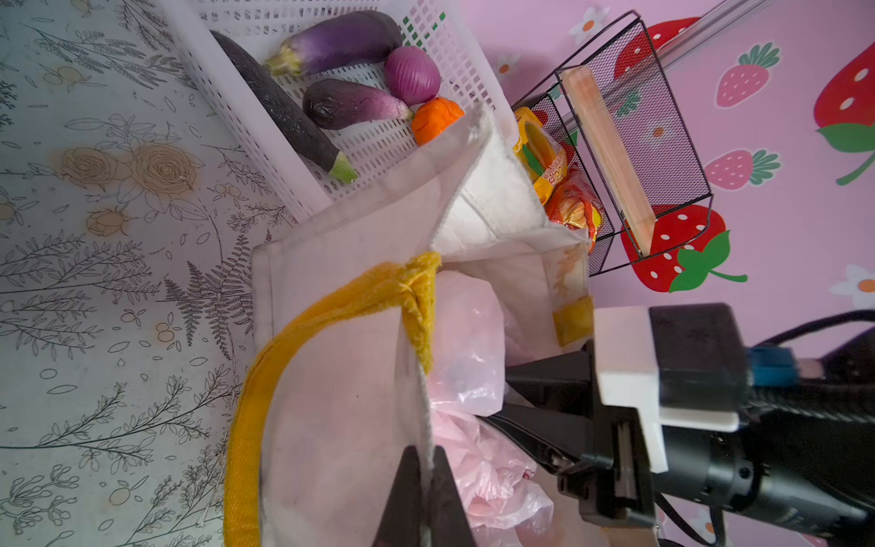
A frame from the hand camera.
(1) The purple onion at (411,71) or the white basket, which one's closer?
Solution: the white basket
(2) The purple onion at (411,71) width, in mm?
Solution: 69 mm
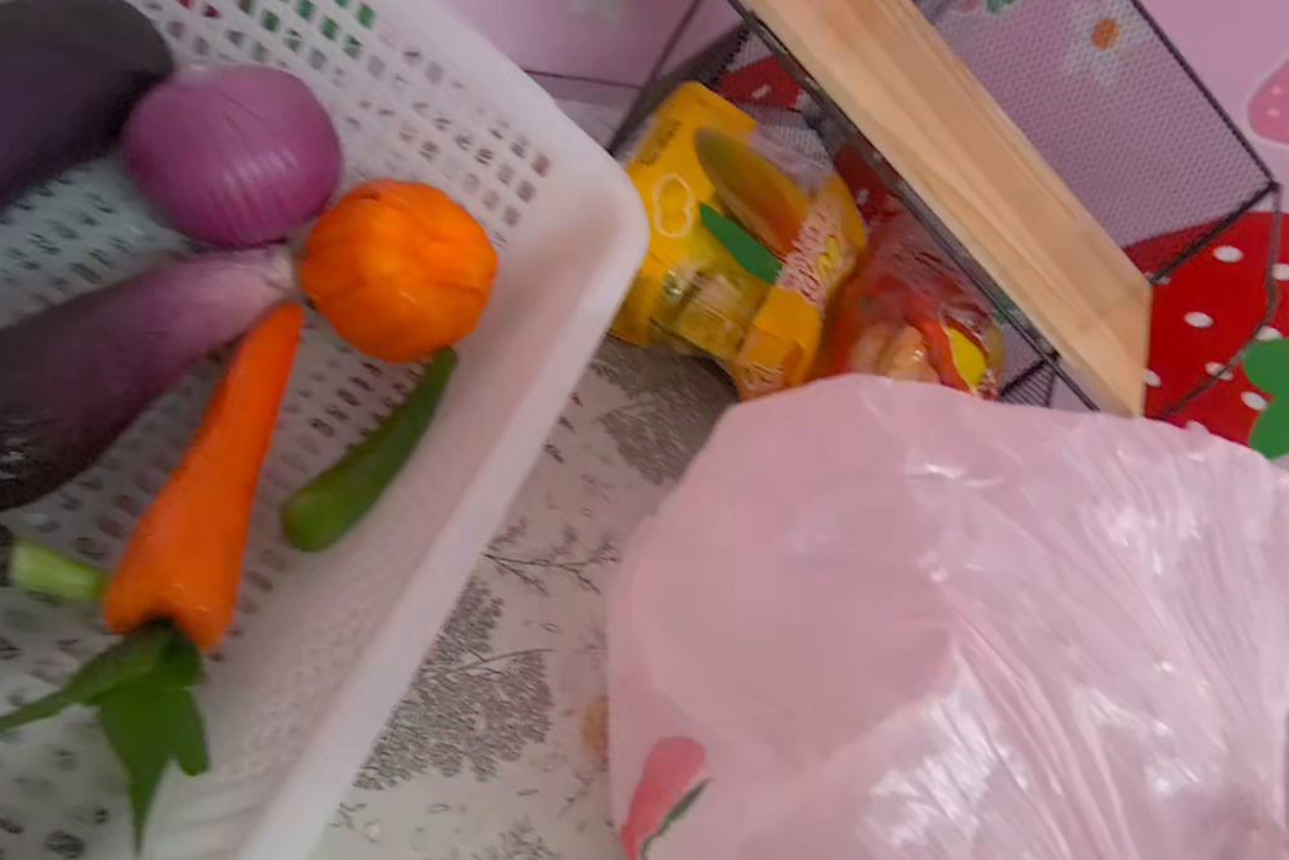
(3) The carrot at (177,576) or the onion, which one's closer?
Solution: the carrot
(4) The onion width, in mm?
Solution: 70 mm
